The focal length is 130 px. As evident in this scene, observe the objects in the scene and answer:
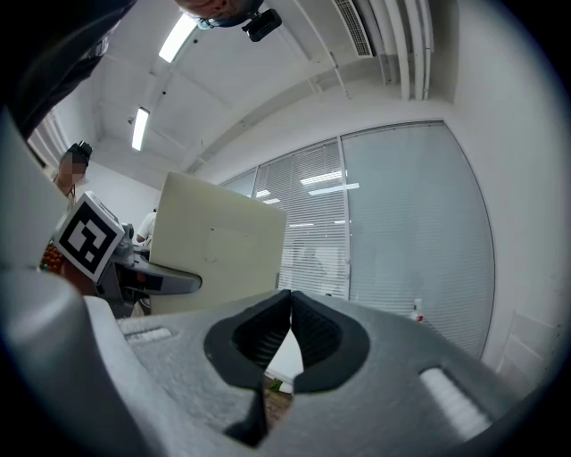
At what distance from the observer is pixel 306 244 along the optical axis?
1060 mm

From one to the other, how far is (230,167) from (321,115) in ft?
5.41

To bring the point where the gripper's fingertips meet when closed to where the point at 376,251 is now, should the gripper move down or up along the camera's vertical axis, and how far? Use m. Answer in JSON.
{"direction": "down", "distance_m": 0.115}

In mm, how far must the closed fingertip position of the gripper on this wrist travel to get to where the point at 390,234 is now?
943

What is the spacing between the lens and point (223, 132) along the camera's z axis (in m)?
2.25

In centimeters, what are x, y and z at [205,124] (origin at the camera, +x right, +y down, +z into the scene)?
(-156.2, -196.7, 203.7)

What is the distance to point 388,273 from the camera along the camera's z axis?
2.285ft

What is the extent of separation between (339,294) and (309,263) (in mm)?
311

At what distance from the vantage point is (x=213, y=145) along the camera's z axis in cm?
251.9

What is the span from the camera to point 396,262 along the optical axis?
0.69m

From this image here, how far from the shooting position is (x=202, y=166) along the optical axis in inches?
124.32

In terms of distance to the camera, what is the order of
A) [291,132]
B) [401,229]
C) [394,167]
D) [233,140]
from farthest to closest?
[233,140] → [291,132] → [394,167] → [401,229]

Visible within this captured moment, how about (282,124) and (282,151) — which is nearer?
(282,151)

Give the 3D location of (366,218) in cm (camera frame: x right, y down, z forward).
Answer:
(56.3, -5.0, 86.5)

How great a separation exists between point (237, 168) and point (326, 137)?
1.42 meters

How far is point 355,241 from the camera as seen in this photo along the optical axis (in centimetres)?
86.7

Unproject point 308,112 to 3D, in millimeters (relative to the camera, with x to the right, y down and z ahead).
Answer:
(308, -1560, 1524)

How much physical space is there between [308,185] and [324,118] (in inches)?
37.89

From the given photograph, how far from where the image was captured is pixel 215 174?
2.45 metres

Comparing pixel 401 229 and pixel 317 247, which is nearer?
pixel 401 229

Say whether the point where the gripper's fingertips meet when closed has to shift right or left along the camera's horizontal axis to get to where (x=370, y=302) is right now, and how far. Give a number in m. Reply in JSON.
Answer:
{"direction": "right", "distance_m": 0.544}

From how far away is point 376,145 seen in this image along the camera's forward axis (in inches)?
36.98

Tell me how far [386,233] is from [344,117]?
132.2 cm

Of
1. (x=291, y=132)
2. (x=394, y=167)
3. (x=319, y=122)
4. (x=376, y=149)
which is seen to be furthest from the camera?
(x=291, y=132)

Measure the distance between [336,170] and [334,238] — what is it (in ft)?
1.99

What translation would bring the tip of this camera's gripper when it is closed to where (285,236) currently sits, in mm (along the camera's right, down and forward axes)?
(8, 41, 1076)

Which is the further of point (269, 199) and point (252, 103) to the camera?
point (252, 103)
